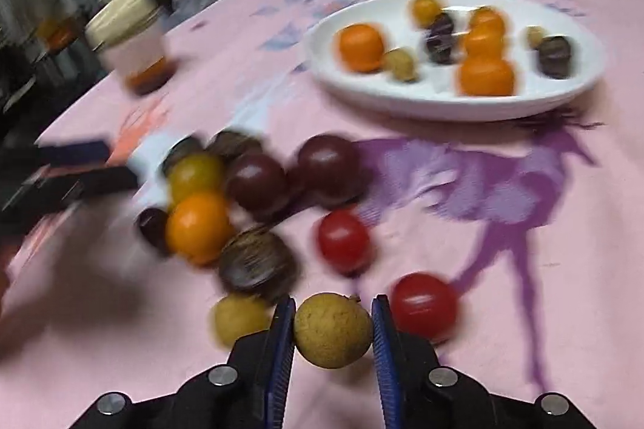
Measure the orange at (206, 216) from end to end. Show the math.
Physical size ≈ 4.1 cm
Edges: (179, 256), (222, 194)
Size in pixels = √((222 - 179)² + (256 - 194)²) = 75 px
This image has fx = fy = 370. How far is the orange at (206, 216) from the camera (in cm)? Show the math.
Distance = focal length × physical size / size in pixels = 370 × 4.1 / 75 = 20.2 cm
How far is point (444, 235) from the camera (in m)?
0.185
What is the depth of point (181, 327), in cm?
17.7
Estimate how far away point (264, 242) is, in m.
0.180
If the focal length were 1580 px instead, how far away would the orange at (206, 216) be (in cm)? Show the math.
Distance = focal length × physical size / size in pixels = 1580 × 4.1 / 75 = 86.4 cm
